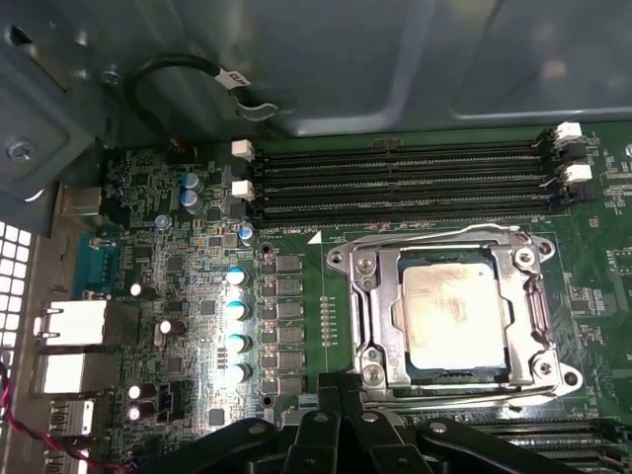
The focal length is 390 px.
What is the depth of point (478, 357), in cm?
15.9
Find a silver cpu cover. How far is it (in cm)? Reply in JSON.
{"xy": [450, 331], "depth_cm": 16.2}
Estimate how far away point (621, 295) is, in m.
0.170
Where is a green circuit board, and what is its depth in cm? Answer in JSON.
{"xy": [185, 259], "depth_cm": 18.3}
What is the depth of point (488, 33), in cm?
13.8
